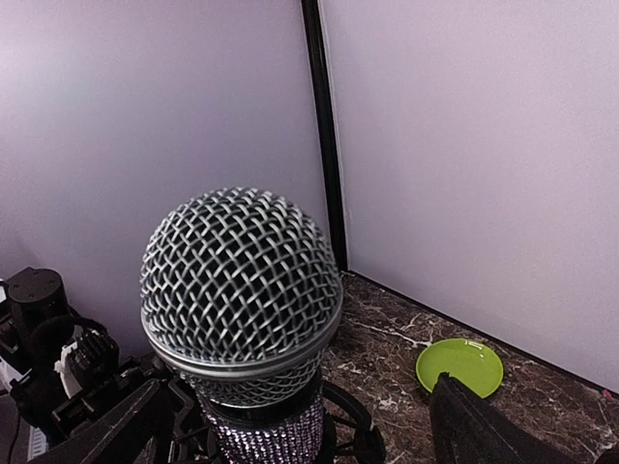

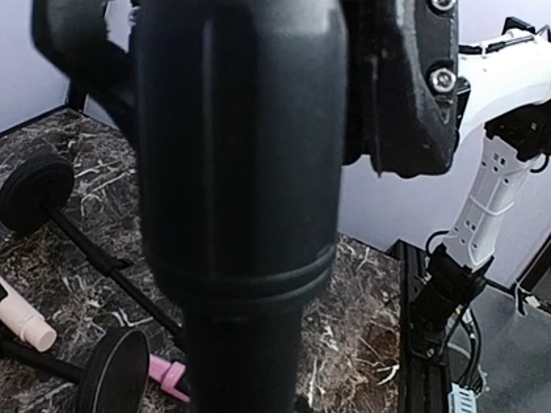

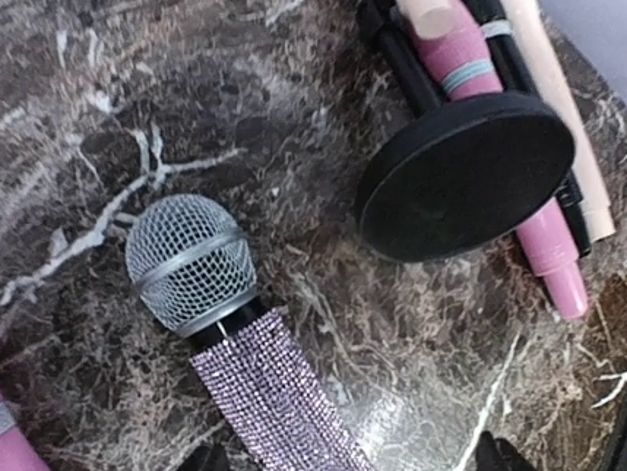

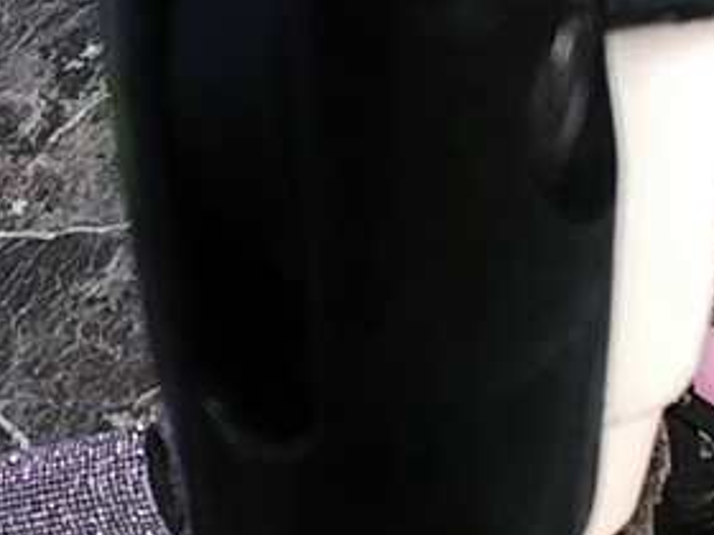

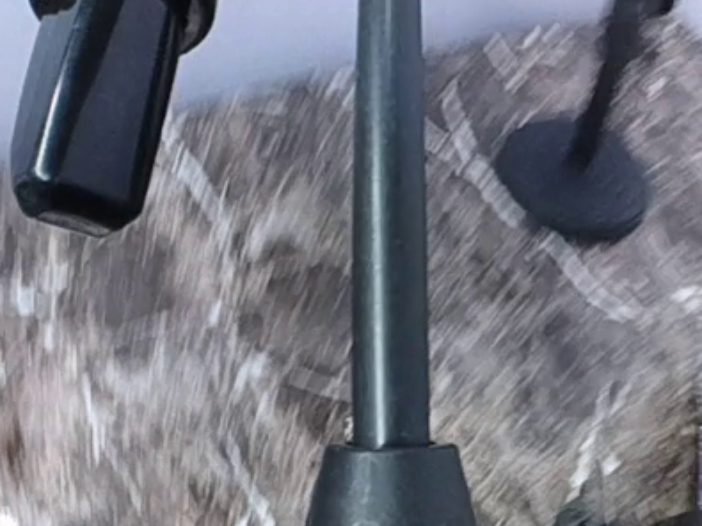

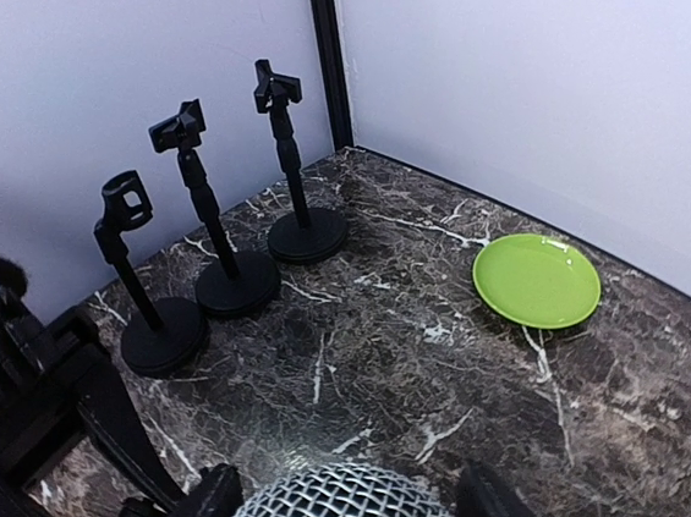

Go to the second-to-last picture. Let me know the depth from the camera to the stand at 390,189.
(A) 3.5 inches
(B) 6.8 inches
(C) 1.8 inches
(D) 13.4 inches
(A)

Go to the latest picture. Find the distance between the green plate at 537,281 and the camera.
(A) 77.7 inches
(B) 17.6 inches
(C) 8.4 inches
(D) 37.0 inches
(B)

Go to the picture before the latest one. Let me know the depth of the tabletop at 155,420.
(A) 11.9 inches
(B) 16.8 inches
(A)

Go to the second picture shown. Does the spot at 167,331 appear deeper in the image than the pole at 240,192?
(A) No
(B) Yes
(B)

